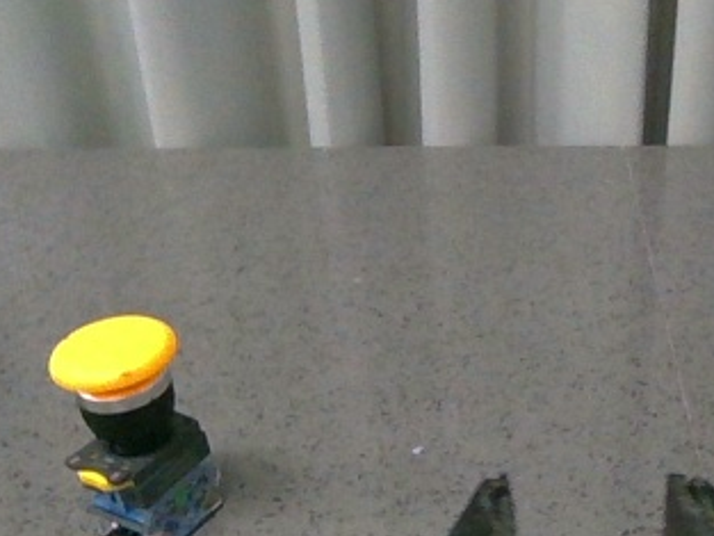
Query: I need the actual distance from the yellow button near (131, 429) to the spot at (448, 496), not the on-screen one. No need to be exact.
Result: 11 centimeters
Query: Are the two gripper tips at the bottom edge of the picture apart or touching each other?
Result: They are apart.
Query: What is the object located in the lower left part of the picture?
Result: It is a push-button switch with a mushroom-shaped cap.
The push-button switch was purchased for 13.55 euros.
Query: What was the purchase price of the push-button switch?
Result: 13.55 euros
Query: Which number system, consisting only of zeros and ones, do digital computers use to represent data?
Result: The binary system
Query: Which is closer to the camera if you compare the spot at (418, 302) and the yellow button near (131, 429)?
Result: the yellow button near (131, 429)
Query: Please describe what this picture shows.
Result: A push-button switch with a yellow cap stands on a speckled grey surface in front of a pale, pleated backdrop, with two dark gripper tips visible at the bottom edge.
